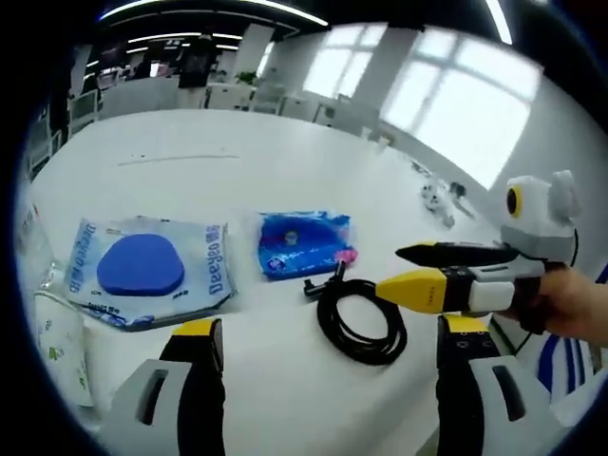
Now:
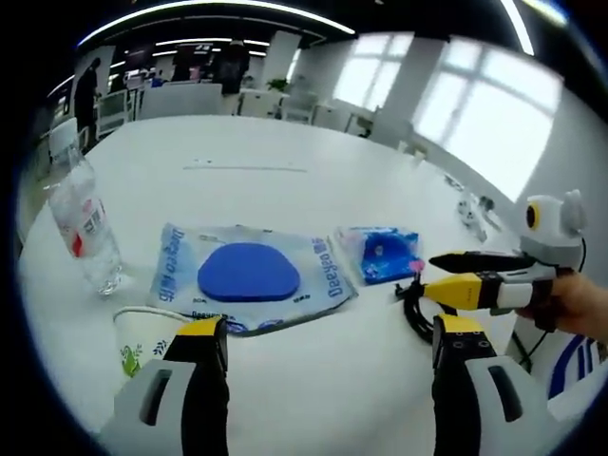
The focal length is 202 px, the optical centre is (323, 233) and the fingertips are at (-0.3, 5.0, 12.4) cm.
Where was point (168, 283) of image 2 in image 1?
[76, 275]
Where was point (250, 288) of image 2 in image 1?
[136, 281]
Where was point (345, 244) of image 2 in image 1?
[249, 232]
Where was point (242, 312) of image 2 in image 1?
[126, 305]
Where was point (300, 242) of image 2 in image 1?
[194, 231]
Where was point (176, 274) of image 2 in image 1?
[84, 267]
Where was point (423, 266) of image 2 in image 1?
[355, 257]
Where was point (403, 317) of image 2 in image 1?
[314, 323]
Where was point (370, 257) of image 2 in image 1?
[277, 247]
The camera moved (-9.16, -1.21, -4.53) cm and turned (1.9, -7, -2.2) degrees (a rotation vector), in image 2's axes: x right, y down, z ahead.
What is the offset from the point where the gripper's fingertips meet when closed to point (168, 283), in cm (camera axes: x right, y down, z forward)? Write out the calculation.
Same point in image 1: (76, 275)
Lens distortion: too large to triangulate
Estimated depth: about 15.0 cm
Right of the camera: about -15.2 cm
Down from the camera: about 4.9 cm
From the fingertips = (right, down, depth) - fingertips = (-15.2, 4.9, 15.0) - (-0.3, 5.0, 12.4) = (-14.9, -0.1, 2.6) cm
Between the fingers? no
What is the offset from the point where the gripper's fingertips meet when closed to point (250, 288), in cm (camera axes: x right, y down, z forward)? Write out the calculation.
Same point in image 1: (136, 281)
Lens distortion: too large to triangulate
Estimated depth: about 18.8 cm
Right of the camera: about -7.3 cm
Down from the camera: about 5.4 cm
From the fingertips = (right, down, depth) - fingertips = (-7.3, 5.4, 18.8) - (-0.3, 5.0, 12.4) = (-7.0, 0.4, 6.4) cm
Between the fingers? no
